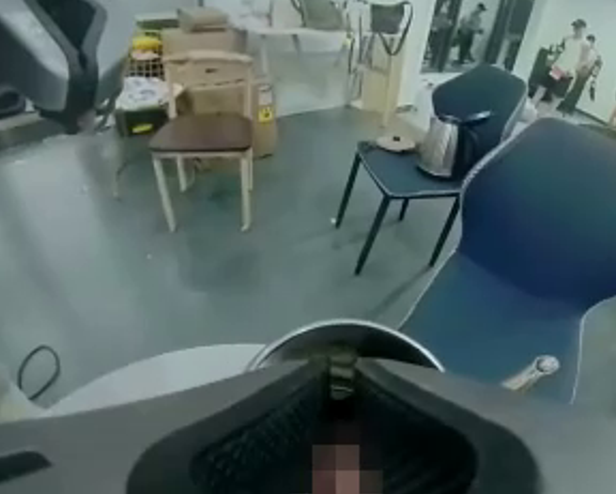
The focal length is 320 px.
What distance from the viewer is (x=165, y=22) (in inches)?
81.72

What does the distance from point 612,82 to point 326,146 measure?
493.5 cm

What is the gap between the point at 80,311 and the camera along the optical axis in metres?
1.202

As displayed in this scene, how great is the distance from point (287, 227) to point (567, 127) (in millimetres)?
1303

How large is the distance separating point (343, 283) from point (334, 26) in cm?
165.8

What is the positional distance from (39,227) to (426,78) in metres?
4.592

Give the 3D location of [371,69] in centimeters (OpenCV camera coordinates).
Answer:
(47.4, -136.3, 223.3)

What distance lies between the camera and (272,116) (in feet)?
6.508

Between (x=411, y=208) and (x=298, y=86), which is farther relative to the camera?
(x=298, y=86)

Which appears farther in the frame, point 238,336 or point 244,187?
point 244,187

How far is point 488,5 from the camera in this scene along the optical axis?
11.983ft

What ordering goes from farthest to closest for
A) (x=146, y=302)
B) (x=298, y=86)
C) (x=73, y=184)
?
(x=298, y=86) > (x=73, y=184) > (x=146, y=302)

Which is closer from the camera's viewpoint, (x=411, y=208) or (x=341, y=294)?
(x=341, y=294)

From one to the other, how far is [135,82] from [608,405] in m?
2.805

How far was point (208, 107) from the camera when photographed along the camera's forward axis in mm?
1756

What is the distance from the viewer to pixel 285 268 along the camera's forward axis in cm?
146.3

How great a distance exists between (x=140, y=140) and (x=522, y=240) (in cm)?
249.6

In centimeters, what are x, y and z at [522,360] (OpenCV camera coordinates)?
(46.8, 26.5, 62.5)

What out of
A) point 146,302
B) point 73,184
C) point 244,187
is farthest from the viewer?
point 73,184

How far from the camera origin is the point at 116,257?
1423 mm

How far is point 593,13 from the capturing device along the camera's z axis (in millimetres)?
3092

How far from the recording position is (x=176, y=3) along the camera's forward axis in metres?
2.052

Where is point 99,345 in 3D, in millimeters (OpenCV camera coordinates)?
(-778, 381, 1116)
